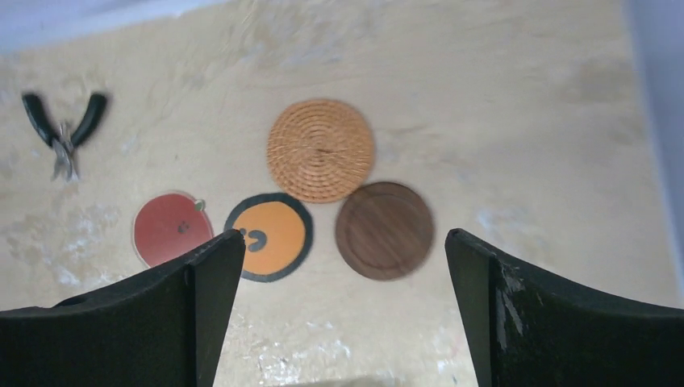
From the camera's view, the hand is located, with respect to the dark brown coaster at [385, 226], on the left.
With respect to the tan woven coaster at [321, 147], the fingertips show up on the right side of the frame.
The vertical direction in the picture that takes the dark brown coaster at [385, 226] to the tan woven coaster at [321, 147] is up.
